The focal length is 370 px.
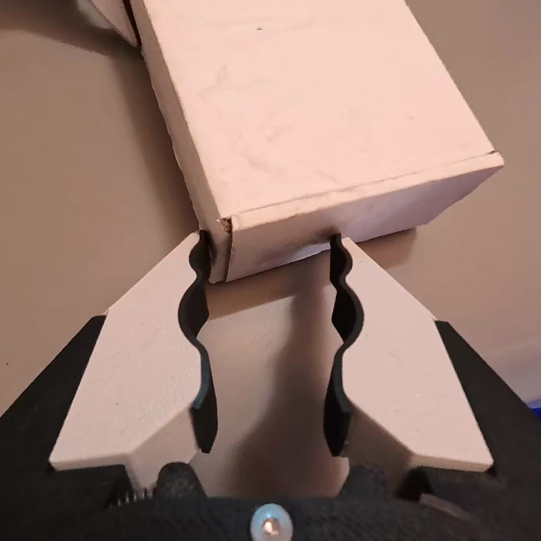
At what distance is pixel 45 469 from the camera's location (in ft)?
0.197

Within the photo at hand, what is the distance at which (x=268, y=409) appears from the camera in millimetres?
144

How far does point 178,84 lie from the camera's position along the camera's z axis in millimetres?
124

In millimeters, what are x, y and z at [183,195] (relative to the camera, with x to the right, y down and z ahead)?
(-40, -34, 168)

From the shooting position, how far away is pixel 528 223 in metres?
0.202

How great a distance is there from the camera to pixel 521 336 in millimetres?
177

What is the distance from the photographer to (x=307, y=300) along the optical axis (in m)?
0.163

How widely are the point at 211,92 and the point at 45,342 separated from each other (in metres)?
0.108

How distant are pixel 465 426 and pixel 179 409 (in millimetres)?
52

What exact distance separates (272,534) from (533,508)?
0.130 ft

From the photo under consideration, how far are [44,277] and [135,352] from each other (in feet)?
0.287

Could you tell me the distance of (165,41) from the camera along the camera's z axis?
12.9 centimetres

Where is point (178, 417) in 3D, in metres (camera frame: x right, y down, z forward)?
(-0.017, 0.027, 0.068)

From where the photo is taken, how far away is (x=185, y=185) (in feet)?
0.558

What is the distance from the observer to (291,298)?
6.36 inches

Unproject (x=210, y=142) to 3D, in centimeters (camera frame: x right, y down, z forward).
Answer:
(-1.9, -4.1, 11.8)
